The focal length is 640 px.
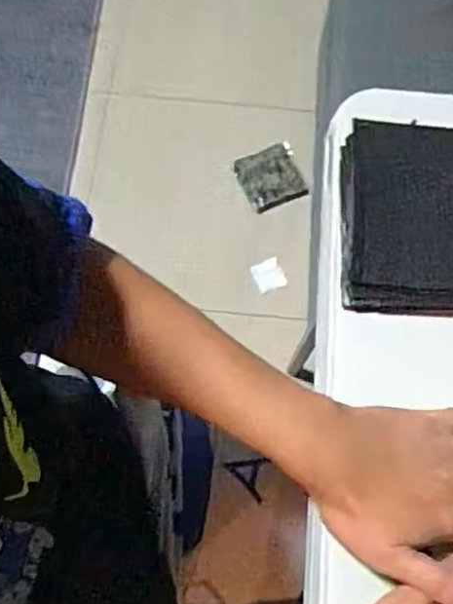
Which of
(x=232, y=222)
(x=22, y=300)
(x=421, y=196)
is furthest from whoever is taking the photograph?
(x=232, y=222)

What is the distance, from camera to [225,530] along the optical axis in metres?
0.576

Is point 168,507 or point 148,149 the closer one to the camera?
point 168,507

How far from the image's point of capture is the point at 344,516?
403 millimetres

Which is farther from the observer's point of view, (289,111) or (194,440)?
(289,111)

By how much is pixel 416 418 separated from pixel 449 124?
24.9 cm

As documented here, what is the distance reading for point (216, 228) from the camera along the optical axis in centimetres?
133.9

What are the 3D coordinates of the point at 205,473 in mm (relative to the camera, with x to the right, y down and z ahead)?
(-20, 160, 591)

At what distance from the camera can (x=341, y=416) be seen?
417mm

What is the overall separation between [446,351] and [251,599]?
293mm

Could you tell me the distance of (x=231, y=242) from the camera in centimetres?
132.4

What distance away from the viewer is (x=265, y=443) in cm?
41.1

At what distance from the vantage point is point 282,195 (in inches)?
53.00

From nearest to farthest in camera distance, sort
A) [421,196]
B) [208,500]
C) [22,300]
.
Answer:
[22,300] → [421,196] → [208,500]

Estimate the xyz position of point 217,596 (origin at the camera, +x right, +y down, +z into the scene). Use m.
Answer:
(-0.008, 0.271, 0.586)

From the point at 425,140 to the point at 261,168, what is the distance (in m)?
0.874

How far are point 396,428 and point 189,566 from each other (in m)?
0.249

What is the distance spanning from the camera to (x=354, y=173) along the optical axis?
527 millimetres

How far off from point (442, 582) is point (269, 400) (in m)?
0.150

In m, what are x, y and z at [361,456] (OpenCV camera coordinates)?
(0.086, 0.098, 0.405)

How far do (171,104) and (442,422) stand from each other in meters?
1.209

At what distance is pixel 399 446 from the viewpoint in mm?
416

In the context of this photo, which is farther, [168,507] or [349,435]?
[168,507]
